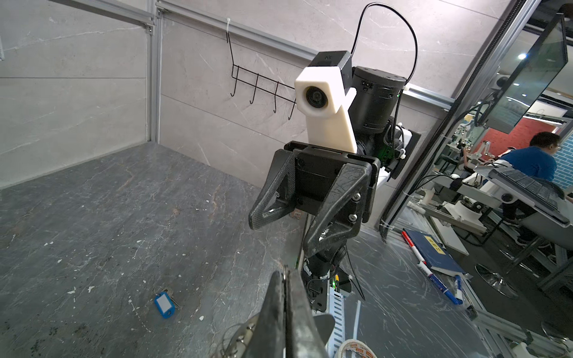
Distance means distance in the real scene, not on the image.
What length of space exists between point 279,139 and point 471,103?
595mm

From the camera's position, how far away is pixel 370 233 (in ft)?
2.482

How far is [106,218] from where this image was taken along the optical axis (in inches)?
19.10

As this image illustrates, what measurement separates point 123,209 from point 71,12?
0.479m

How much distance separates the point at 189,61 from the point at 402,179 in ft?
2.874

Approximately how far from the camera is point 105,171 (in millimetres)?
612

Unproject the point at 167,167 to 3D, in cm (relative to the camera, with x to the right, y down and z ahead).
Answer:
(-42.8, -0.8, 72.4)

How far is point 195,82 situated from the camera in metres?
0.768

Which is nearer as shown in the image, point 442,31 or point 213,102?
point 442,31

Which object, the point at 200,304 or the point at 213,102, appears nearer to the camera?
the point at 200,304

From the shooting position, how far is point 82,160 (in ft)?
2.079

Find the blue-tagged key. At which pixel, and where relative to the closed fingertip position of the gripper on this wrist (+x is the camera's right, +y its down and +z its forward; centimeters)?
[164, 305], offset (-22.4, 18.4, 27.5)

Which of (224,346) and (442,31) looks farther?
(442,31)

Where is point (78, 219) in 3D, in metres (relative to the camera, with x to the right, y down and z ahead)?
(-0.477, 0.108, 0.459)

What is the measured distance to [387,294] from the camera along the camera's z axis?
546mm

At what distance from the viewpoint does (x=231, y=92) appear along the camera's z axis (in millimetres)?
751

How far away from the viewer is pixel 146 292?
38.1 cm

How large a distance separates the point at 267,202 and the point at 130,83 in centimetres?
82.1
